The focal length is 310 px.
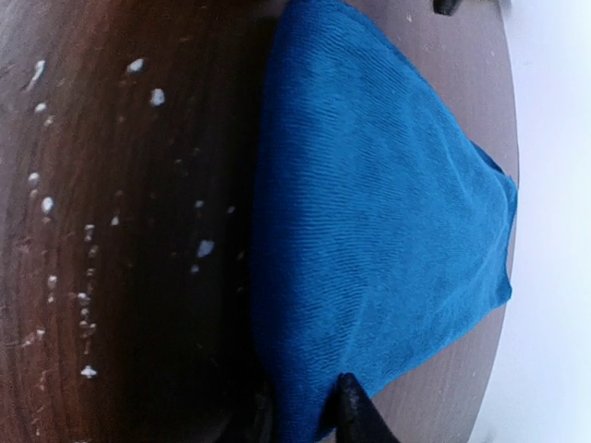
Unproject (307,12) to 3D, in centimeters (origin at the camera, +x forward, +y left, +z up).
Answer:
(7.9, -0.2, 6.2)

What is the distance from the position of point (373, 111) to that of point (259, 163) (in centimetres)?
5.0

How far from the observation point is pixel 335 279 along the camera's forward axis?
9.4 cm

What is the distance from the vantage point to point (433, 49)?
0.175 meters

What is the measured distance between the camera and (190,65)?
7.2 cm

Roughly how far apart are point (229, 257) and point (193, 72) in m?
0.051

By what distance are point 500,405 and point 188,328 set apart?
1.883ft

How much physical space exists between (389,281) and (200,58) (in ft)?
0.347

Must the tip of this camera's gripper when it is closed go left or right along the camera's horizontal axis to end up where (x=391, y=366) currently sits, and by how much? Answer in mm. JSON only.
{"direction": "right", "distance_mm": 42}

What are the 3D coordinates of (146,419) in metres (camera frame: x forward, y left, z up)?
(0.066, 0.042, -0.055)

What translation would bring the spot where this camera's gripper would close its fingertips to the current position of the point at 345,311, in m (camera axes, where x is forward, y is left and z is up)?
(0.005, -0.013, 0.025)

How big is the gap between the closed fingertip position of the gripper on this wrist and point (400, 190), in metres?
0.084

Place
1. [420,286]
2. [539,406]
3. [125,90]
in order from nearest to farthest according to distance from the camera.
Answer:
1. [125,90]
2. [420,286]
3. [539,406]

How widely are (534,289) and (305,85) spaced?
1.689 ft

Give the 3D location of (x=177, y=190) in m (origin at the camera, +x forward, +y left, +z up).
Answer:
(0.073, 0.030, 0.007)

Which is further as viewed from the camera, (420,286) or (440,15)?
(440,15)

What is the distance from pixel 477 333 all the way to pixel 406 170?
0.860 feet

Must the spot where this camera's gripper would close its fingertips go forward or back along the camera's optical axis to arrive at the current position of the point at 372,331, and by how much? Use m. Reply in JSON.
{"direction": "forward", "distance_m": 0.025}

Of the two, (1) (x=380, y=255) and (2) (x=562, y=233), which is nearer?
(1) (x=380, y=255)

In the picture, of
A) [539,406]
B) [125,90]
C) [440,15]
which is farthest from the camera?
[539,406]

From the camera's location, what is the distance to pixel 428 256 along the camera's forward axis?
150 millimetres

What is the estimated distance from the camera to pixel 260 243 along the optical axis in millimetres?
83

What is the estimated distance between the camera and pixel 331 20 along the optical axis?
8.3cm

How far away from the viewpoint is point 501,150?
0.321 m

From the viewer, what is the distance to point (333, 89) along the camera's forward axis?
90 mm

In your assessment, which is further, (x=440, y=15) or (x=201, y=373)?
(x=440, y=15)

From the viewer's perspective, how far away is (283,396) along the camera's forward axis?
7.7 centimetres
